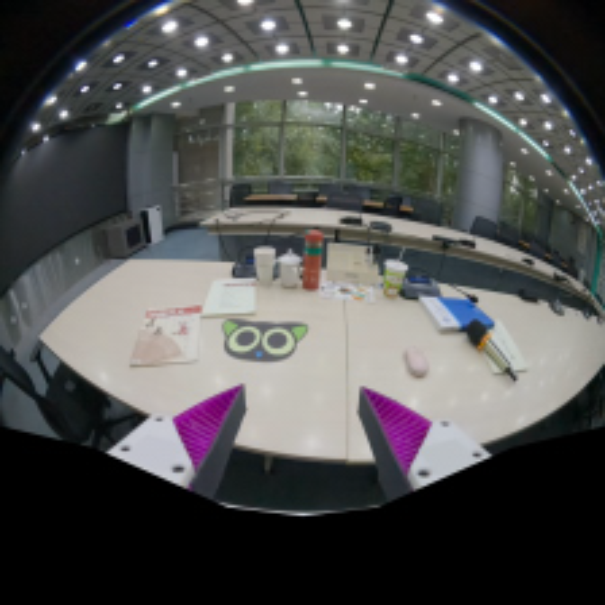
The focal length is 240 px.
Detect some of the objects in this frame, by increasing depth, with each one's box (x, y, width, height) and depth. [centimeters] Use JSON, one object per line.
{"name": "pink computer mouse", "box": [405, 348, 24, 30], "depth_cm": 55.4}
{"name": "red and white magazine", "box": [130, 305, 73, 62], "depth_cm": 61.8}
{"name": "black cat-face mat", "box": [221, 319, 87, 43], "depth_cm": 63.9}
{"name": "blue book", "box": [419, 297, 75, 35], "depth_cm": 74.0}
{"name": "green and white cup", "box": [384, 259, 24, 38], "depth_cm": 80.3}
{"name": "white notebook", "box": [203, 278, 54, 38], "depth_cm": 83.0}
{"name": "red thermos bottle", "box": [302, 230, 22, 59], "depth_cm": 84.1}
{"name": "white lidded mug", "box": [254, 246, 21, 40], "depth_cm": 84.8}
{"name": "white lidded mug", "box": [278, 248, 24, 41], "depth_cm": 85.3}
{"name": "black office chair", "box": [324, 192, 41, 21], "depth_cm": 272.8}
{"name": "black office chair", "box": [470, 216, 27, 24], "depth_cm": 280.2}
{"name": "black office chair", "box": [381, 194, 21, 22], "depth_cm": 281.2}
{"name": "black office chair", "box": [413, 197, 30, 27], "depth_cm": 291.6}
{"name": "black office chair", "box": [267, 181, 25, 13], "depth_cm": 411.6}
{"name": "black office chair", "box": [230, 184, 21, 24], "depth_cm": 437.6}

